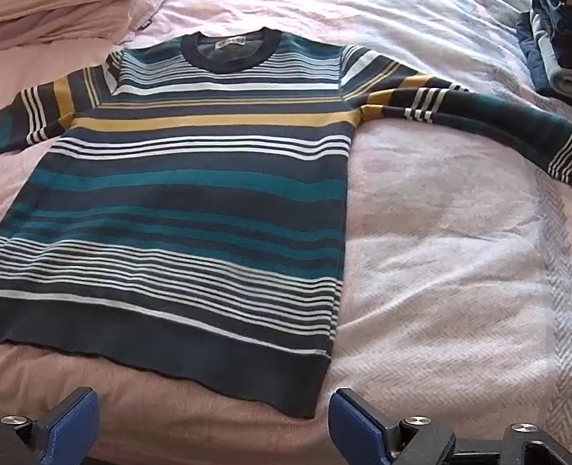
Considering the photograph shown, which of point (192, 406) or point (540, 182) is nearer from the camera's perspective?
point (192, 406)

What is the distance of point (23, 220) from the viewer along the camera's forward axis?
22.03 inches

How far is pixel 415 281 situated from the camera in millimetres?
465

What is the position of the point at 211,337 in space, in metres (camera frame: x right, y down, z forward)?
(-0.068, 0.097, 0.441)

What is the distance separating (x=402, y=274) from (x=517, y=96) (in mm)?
375

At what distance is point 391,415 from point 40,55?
94.4cm

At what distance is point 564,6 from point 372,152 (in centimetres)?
38.2

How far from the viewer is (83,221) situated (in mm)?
547

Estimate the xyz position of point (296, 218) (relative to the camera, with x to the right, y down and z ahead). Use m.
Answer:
(0.011, -0.015, 0.522)

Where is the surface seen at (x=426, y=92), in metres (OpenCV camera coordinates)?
(0.185, -0.183, 0.604)

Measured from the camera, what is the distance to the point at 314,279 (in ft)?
1.557

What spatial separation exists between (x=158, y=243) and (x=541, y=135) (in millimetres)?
482

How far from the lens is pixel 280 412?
40.6cm

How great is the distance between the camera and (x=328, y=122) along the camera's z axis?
61.5 cm

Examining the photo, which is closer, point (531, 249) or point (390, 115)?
point (531, 249)

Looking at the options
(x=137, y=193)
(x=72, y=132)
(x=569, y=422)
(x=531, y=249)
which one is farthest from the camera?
(x=72, y=132)

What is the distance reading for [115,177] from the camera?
23.44 inches

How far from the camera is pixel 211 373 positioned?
1.376 ft

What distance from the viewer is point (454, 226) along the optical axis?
1.668ft

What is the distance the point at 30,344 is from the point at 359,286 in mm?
341

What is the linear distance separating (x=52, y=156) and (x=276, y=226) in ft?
1.166

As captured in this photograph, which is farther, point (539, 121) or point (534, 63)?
point (534, 63)

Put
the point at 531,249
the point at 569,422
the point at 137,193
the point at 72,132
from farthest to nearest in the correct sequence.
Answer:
1. the point at 72,132
2. the point at 137,193
3. the point at 531,249
4. the point at 569,422
